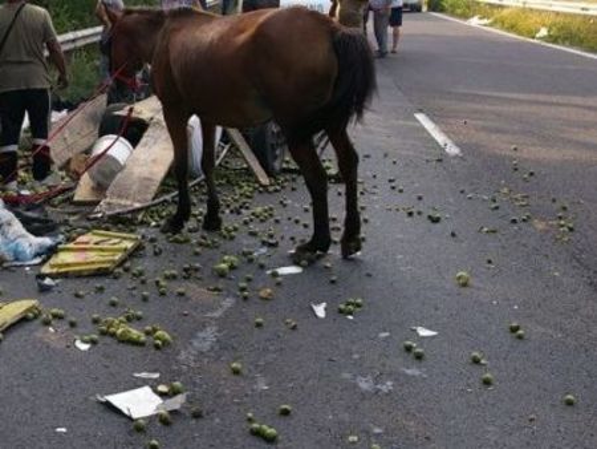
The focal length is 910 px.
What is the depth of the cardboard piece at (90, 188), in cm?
825.0
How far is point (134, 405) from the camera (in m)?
4.512
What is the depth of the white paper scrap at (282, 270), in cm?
660.9
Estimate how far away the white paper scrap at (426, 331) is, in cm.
547.3
